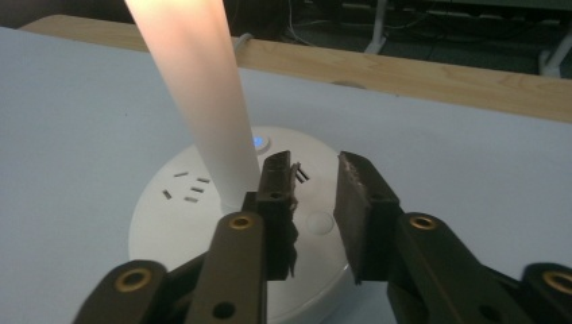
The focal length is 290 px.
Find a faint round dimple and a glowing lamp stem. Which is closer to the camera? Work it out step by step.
Faint round dimple: at (317, 220), depth: about 13.5 cm
Glowing lamp stem: at (196, 95), depth: about 8.8 cm
Depths: 8.8 < 13.5
Closer: glowing lamp stem
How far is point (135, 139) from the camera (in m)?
0.23
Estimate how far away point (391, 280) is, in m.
0.08
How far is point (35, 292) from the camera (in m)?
0.15
